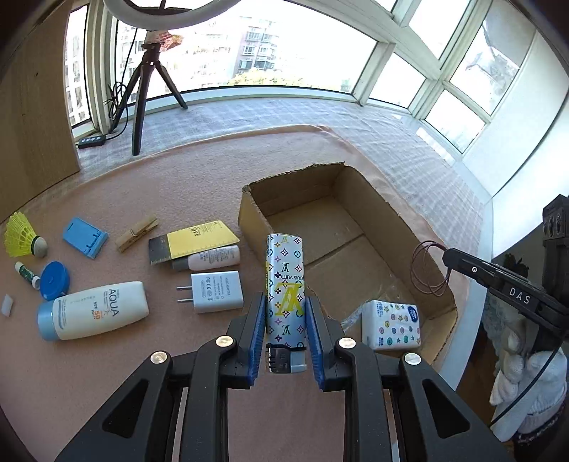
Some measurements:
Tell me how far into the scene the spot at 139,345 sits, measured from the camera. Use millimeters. 156 millimeters
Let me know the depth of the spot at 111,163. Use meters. 0.258 meters
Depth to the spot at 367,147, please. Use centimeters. 50.2 centimeters
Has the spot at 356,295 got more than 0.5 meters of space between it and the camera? Nope
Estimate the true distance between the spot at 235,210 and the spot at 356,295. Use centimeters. 18.4 centimeters
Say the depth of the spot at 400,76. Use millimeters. 789 millimeters
